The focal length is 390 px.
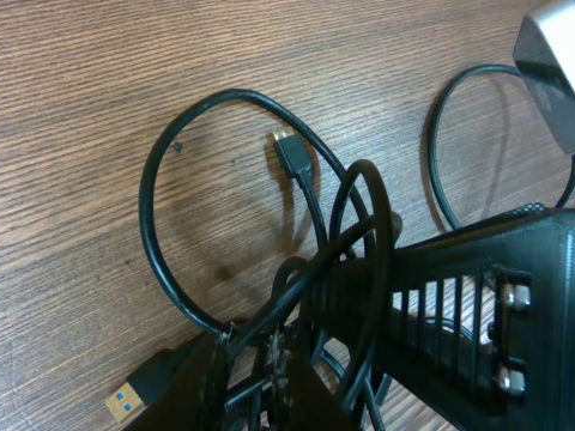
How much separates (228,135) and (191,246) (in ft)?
0.197

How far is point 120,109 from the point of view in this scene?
174mm

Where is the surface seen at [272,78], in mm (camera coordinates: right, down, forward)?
(-9, -76, 215)

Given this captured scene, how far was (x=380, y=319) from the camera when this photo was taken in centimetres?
12.2

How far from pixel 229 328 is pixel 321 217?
0.255 feet

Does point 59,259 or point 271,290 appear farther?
point 271,290

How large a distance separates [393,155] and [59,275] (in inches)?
7.96

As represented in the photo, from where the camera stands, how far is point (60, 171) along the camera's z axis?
0.161m

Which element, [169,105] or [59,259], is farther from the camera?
[169,105]

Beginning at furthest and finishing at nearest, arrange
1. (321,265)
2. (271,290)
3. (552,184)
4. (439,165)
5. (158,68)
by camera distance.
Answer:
(552,184) → (439,165) → (271,290) → (158,68) → (321,265)

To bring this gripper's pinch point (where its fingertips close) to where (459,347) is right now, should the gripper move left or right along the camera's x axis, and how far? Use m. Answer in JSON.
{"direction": "right", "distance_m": 0.058}

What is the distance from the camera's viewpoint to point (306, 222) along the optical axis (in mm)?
221

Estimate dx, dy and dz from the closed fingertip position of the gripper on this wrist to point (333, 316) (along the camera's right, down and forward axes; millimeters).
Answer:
(25, 1, 43)

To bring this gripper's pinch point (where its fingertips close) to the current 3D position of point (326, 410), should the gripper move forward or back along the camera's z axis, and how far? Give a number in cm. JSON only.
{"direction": "back", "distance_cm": 3.4}

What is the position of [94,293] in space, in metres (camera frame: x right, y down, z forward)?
(-0.086, 0.035, 0.165)

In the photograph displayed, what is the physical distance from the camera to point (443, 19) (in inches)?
11.21

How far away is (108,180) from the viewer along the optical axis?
0.170 meters

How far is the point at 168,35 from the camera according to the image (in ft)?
0.614

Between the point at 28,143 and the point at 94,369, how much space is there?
10.2 cm

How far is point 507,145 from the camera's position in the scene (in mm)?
313

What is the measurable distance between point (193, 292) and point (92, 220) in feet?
0.190

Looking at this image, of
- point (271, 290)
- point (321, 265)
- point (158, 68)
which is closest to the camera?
point (321, 265)

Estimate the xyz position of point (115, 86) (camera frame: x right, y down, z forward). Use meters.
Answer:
(-0.080, -0.060, 0.174)

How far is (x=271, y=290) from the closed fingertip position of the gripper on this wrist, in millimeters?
114

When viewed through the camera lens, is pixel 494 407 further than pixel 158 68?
No

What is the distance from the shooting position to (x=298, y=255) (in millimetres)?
217

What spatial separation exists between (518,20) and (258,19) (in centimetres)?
23.6
